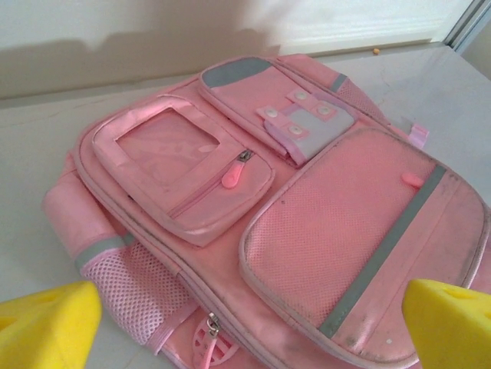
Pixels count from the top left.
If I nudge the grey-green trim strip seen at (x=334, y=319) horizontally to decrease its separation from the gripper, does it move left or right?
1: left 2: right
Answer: 1
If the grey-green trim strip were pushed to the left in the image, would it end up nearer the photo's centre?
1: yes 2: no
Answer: 1
